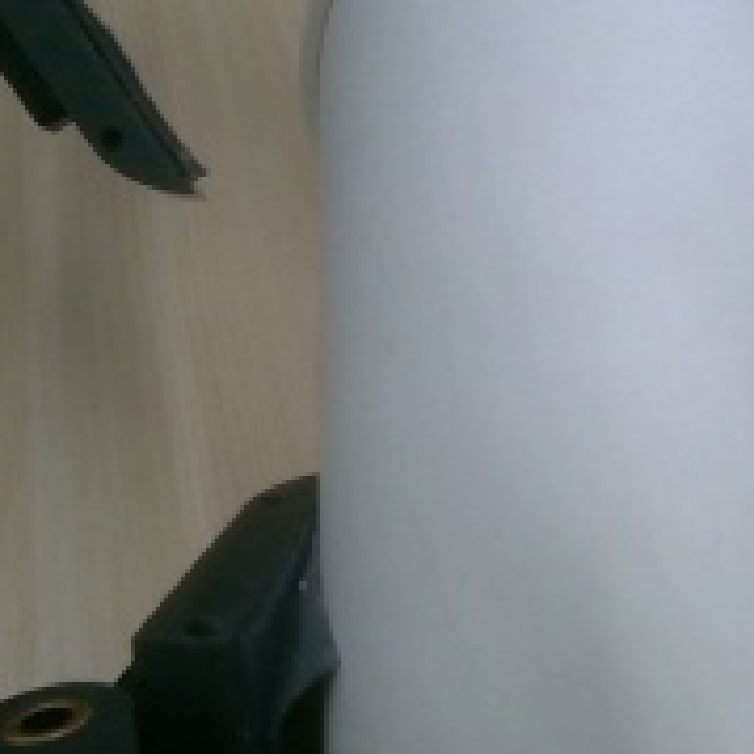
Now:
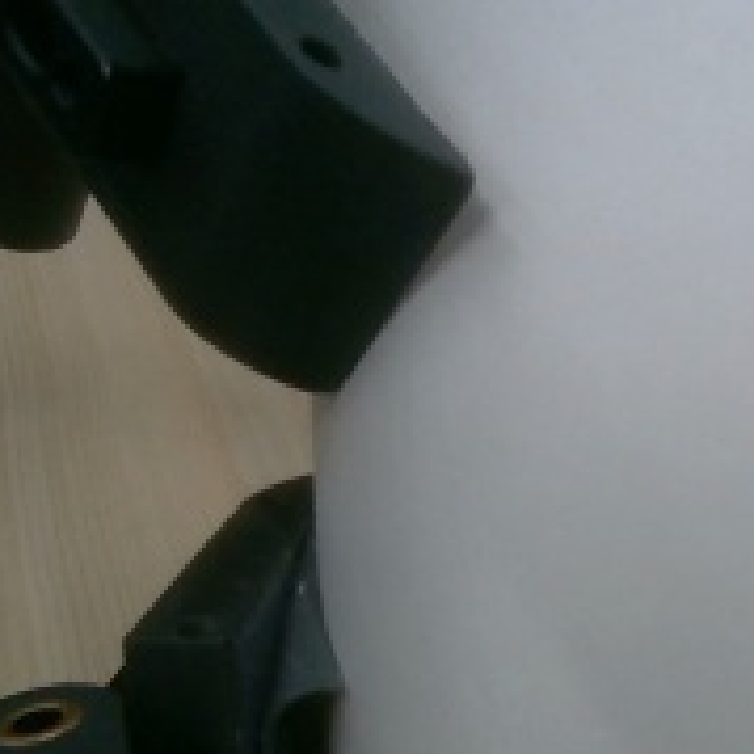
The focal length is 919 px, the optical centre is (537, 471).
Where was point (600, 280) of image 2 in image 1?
[572, 33]
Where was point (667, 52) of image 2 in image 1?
out of view
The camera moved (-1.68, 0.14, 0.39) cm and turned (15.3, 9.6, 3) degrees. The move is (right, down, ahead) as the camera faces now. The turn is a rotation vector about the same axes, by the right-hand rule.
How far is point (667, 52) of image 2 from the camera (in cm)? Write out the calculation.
In image 1: out of view, so can't triangulate
Estimated depth ≈ 6.2 cm
